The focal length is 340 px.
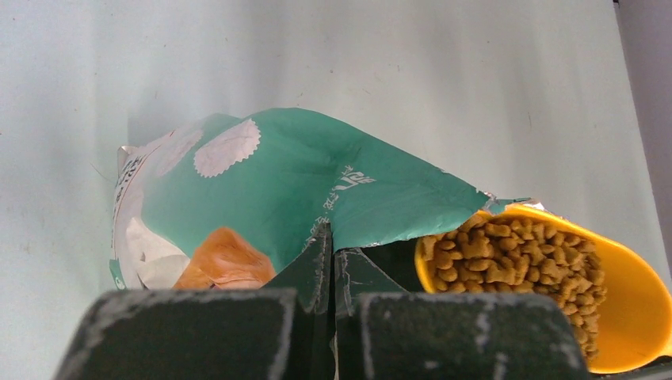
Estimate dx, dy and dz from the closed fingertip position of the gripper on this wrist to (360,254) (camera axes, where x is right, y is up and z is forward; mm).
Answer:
(8, -1, -42)

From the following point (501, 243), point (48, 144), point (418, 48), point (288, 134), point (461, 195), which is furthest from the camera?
point (418, 48)

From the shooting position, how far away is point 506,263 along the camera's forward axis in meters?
0.160

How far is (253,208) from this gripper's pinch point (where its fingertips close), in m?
0.055

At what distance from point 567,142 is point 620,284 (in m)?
0.502

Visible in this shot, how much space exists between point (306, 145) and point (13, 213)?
375 mm

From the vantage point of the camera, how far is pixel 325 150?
0.604 feet

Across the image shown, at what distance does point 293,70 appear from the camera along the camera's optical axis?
1.536ft

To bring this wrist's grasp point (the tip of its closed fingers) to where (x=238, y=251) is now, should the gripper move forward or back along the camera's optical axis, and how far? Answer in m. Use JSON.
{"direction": "forward", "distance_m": 0.028}

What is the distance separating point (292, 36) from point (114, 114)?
0.248 meters

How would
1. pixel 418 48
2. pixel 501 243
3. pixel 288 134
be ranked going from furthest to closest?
pixel 418 48 > pixel 288 134 > pixel 501 243

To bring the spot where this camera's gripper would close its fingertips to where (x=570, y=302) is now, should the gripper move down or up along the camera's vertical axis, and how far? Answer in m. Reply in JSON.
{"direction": "down", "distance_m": 0.035}

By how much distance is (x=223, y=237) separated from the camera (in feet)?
0.606

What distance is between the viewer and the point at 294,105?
0.460 meters

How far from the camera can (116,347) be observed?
1.23 inches

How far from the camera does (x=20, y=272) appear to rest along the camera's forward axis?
35.4cm

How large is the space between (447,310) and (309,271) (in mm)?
63

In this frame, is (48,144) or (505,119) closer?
(48,144)

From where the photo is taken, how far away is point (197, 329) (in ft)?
0.106

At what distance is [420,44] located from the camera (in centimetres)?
52.9

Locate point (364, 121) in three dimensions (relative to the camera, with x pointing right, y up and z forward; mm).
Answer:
(37, 98, 484)

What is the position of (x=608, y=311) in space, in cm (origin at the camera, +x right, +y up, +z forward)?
(13.5, -6.1, 16.9)

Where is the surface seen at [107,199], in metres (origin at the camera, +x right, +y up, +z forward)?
(-0.263, -0.010, 0.385)

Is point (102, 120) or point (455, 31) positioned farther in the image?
point (455, 31)

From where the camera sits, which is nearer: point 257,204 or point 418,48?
point 257,204

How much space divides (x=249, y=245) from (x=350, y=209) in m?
0.065

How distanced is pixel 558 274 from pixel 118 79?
478mm
